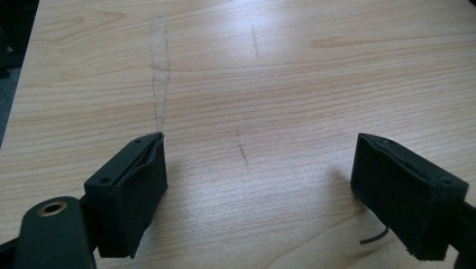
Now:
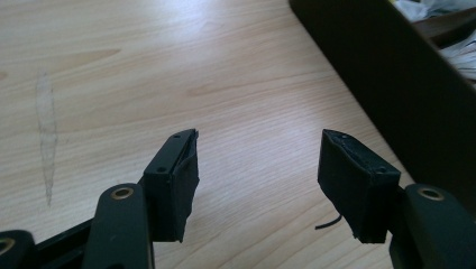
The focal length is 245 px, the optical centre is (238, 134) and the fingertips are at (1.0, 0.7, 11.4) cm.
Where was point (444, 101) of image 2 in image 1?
out of view
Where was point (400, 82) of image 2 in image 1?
out of view
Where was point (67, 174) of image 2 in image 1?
[179, 113]
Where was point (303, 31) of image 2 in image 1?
out of view
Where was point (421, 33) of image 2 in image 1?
out of view
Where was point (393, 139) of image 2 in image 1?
out of view
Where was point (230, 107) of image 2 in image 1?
[366, 62]
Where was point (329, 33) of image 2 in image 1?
out of view
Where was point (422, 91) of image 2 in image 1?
out of view
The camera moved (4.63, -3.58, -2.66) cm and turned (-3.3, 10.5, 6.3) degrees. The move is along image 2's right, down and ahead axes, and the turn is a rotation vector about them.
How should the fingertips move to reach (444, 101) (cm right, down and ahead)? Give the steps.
Match in image 1: out of view, so can't triangulate
Depth ≈ 12.7 cm
Right of the camera ≈ 10.8 cm
Down from the camera ≈ -1.8 cm
From the fingertips = (right, down, depth) - fingertips = (10.8, -1.8, 12.7) - (1.0, 0.7, 11.4) = (9.8, -2.5, 1.3) cm
Between the fingers? no
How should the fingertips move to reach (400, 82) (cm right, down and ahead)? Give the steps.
Match in image 1: out of view, so can't triangulate
Depth ≈ 14.7 cm
Right of the camera = (x - centre x) · depth / focal length = (400 - 238) · 14.7 / 245 = 9.7 cm
Down from the camera = (y - centre y) · depth / focal length = (82 - 134) · 14.7 / 245 = -3.1 cm
From the fingertips = (right, down, depth) - fingertips = (9.7, -3.1, 14.7) - (1.0, 0.7, 11.4) = (8.7, -3.8, 3.3) cm
Between the fingers? no
